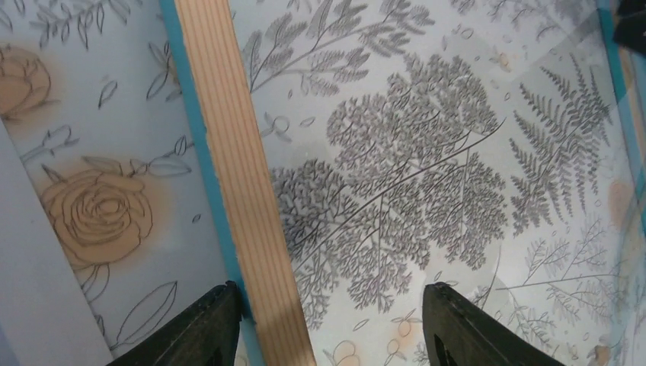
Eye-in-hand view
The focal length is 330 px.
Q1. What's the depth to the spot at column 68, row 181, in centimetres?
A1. 8.8 cm or so.

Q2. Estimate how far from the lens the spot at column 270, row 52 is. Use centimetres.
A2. 12.0 cm from the camera.

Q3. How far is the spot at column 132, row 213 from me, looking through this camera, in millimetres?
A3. Looks like 95 mm.

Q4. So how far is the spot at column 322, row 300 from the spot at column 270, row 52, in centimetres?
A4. Around 9.3 cm, point to point.

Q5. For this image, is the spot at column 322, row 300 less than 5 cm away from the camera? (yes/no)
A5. no

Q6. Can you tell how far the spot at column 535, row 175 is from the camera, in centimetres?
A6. Its depth is about 19.6 cm.

